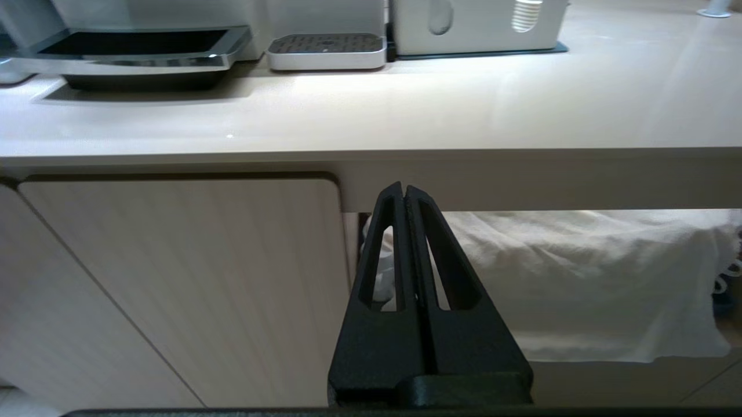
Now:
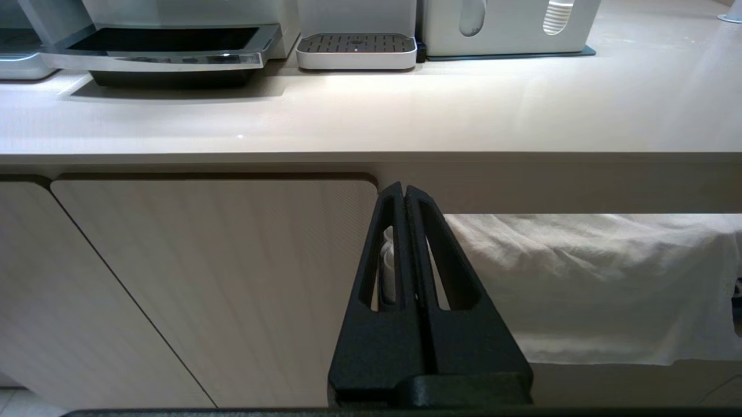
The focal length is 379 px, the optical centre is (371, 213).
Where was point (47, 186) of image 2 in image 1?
[16, 188]
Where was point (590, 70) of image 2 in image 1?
[564, 67]
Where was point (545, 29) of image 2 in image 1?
[514, 26]
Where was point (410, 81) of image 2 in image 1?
[380, 80]
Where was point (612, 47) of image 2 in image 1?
[586, 44]
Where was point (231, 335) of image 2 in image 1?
[211, 334]
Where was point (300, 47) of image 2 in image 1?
[271, 49]
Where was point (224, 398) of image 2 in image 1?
[212, 398]
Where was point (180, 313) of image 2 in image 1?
[159, 312]
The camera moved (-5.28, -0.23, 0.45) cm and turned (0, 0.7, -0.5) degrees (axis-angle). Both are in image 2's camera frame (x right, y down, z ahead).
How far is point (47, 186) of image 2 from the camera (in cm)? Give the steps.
In image 1: (16, 188)
Lens distortion: small
Without the rotation = (16, 188) rotated by (0, -0.7, 0.5) degrees = (7, 185)
Shift in x = 7 - 47 = -40 px
Pixels from centre = 7 - 371 = -364 px
Depth = (focal length · move right - pixels from centre · move ahead) / shift = (379 · (-5.28) - (-364) · 0.45) / (-40) = (-2001.12 - (-163.8)) / (-40) = -1837.32 / (-40) = 45.9 cm
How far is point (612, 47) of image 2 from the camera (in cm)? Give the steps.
In image 1: (586, 44)
Lens distortion: small
Without the rotation = (586, 44) rotated by (0, -0.7, 0.5) degrees = (581, 47)
Shift in x = 581 - 612 = -31 px
Pixels from centre = 581 - 371 = 210 px
Depth = (focal length · move right - pixels from centre · move ahead) / shift = (379 · (-5.28) - 210 · 0.45) / (-31) = (-2001.12 - 94.5) / (-31) = -2095.62 / (-31) = 67.6 cm
